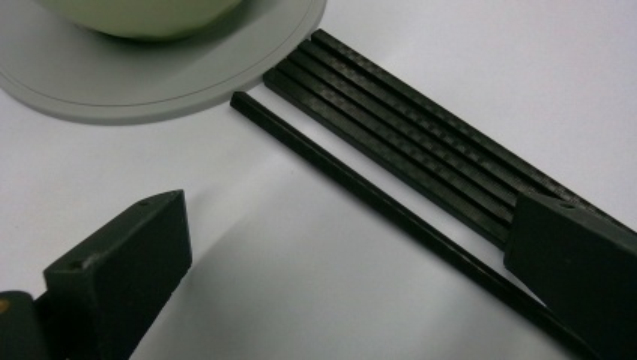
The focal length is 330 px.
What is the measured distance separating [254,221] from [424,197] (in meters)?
0.056

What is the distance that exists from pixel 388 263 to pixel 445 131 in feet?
0.169

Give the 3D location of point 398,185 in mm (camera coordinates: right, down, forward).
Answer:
(27, 2, 109)

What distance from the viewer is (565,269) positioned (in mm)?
69

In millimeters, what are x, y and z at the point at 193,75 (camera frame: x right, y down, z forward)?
(-49, -41, 127)

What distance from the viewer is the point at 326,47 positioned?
13.3 cm

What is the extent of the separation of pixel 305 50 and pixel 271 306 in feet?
0.321

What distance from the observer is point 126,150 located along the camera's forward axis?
11.7 cm

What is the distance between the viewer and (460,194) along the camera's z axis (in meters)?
0.104

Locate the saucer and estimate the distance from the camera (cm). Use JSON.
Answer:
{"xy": [150, 83], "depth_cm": 12.5}

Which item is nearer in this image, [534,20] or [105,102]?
[105,102]

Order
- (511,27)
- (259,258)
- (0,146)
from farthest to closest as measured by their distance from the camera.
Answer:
(511,27) > (0,146) > (259,258)

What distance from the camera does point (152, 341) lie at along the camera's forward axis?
0.089 meters

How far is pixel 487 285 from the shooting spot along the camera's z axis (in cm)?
9.4

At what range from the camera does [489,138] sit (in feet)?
0.369

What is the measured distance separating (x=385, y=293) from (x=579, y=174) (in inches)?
3.09

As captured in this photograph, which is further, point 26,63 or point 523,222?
point 26,63

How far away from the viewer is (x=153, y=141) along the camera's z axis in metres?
0.118
